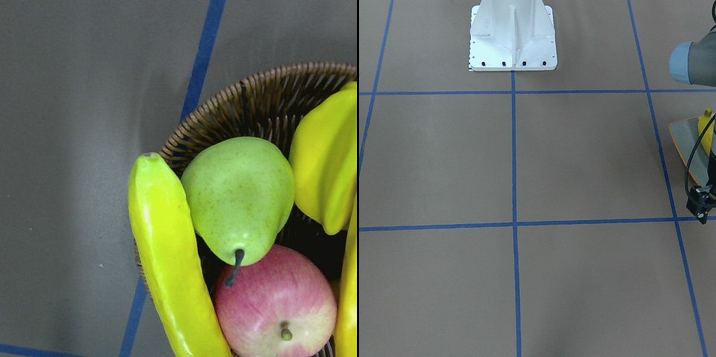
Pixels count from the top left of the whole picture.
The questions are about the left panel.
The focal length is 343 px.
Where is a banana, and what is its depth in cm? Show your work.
Position in the image: (166, 260)
Edges: (141, 269), (197, 252)
Apparent span = √((197 - 141)² + (269 - 252)²) = 59 px
Physical span ≈ 3.6 cm
Depth = focal length × physical span / apparent span = 343 × 3.6 / 59 = 20.9 cm
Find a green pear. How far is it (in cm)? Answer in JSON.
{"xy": [237, 197], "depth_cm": 18.9}
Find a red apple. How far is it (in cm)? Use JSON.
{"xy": [278, 304], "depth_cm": 20.9}
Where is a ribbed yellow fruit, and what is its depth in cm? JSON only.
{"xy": [341, 156], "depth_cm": 18.6}
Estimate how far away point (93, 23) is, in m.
0.226
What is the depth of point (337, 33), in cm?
23.5
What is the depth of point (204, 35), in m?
0.231
